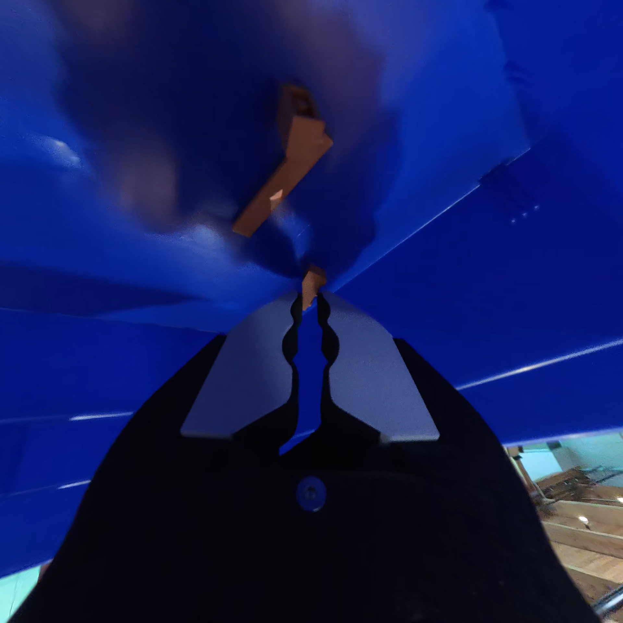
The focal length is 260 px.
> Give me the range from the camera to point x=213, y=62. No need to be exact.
6cm
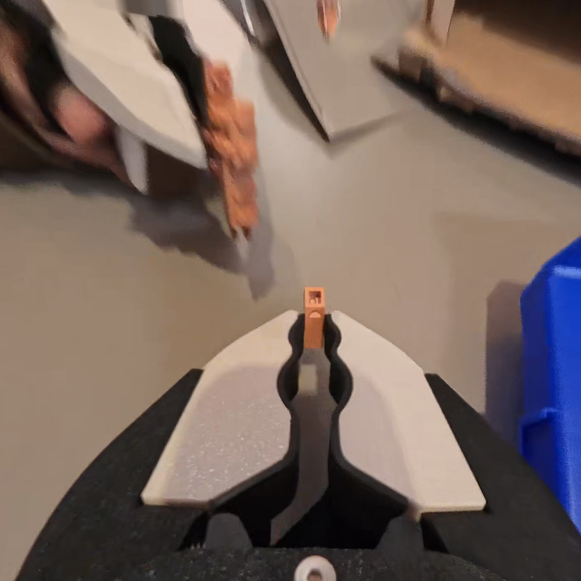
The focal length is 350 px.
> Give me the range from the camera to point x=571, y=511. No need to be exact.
9cm
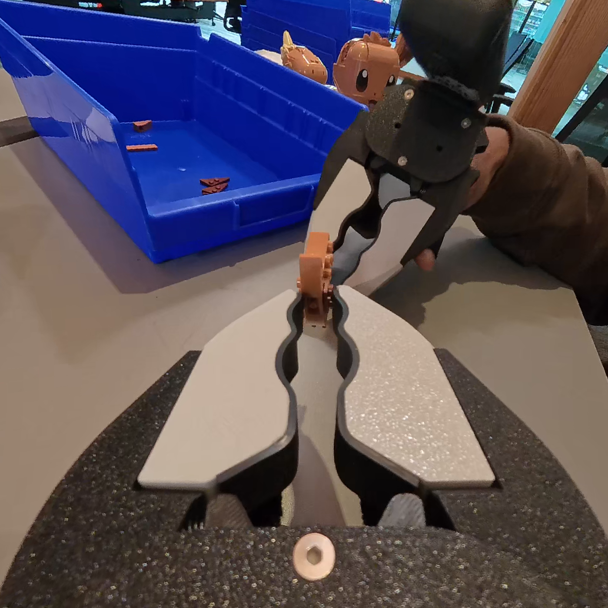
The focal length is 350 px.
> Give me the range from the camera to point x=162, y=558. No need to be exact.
5cm
